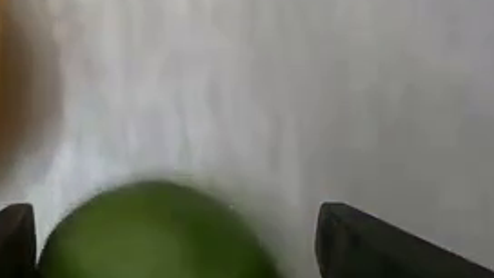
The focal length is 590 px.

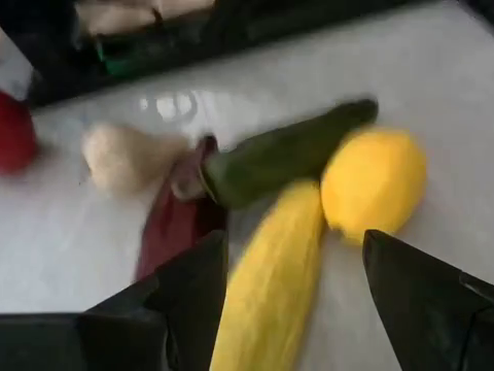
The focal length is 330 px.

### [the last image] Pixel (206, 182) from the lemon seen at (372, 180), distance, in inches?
3.3 inches

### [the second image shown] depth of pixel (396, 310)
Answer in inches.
3.2 inches

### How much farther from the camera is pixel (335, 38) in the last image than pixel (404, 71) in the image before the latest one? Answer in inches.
5.9 inches

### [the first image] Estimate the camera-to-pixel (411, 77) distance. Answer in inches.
5.4 inches

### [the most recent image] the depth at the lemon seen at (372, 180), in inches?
5.9 inches

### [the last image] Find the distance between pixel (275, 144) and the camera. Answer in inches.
6.9 inches

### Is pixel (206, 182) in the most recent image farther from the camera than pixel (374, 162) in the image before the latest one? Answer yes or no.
Yes

